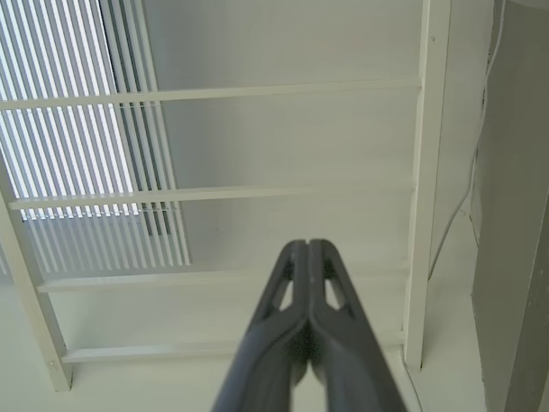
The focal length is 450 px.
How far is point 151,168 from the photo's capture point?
98.9 cm

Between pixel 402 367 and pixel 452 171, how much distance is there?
488 mm

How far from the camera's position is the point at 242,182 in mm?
1135

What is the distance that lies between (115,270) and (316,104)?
2.147 feet

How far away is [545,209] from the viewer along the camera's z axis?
71.7 cm

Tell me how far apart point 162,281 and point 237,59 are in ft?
1.779

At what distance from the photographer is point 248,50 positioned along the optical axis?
3.330ft

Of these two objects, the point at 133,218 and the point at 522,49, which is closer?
the point at 522,49

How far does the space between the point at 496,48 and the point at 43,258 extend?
1.149 m

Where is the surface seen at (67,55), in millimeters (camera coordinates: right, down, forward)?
(-421, -306, 915)

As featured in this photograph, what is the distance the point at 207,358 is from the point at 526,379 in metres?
0.726

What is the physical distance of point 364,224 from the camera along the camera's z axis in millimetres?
1165

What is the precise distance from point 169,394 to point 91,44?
0.818 meters

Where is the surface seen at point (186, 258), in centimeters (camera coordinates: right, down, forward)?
(-22.3, 13.5, 112.9)

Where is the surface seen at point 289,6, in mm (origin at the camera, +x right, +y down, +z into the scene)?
(36, -438, 976)

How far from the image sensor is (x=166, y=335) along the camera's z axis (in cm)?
109.8

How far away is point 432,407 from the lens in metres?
0.993

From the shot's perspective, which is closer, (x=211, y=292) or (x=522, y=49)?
(x=522, y=49)

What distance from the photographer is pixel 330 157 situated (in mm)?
1104

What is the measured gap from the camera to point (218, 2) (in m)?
0.979

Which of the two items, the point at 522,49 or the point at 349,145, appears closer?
the point at 522,49
